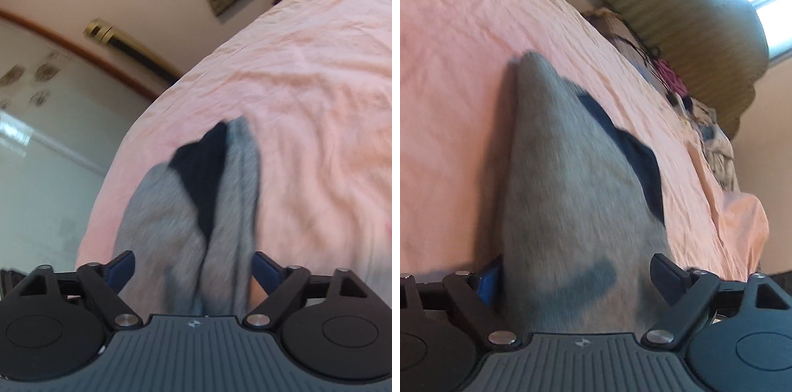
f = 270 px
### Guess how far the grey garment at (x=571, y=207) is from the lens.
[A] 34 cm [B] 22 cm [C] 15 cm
C

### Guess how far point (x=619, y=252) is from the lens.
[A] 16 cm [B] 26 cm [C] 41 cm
A

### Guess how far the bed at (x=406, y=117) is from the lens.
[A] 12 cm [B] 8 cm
A

